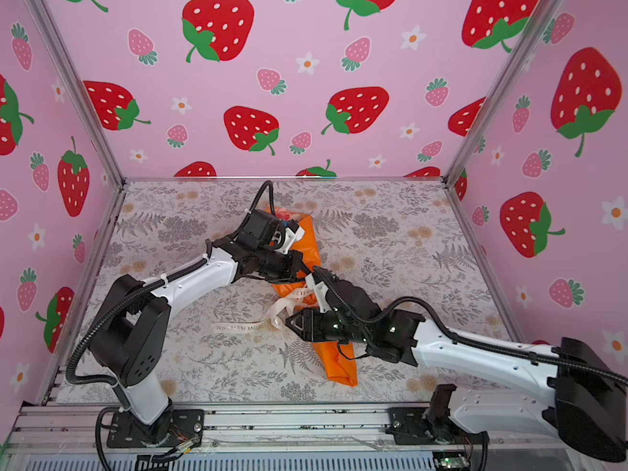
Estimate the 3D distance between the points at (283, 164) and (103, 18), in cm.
67.3
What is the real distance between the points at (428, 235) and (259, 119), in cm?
64.5
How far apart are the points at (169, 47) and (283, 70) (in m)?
0.313
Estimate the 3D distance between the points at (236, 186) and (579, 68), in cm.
94.0
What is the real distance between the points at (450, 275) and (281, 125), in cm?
67.5
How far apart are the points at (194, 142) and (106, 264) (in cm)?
47.2
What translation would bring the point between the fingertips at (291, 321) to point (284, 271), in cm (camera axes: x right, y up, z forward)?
-1.8, 11.7, -2.7
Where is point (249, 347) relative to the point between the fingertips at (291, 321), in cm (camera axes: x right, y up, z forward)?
-10.0, -9.4, 8.6
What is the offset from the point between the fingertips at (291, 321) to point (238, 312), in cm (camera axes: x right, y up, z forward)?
-13.1, -2.0, 13.7
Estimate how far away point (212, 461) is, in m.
0.719
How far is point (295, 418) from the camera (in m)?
0.775
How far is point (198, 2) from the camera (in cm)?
84.1
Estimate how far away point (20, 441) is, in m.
0.739
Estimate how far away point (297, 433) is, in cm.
75.1
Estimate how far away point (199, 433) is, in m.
0.742
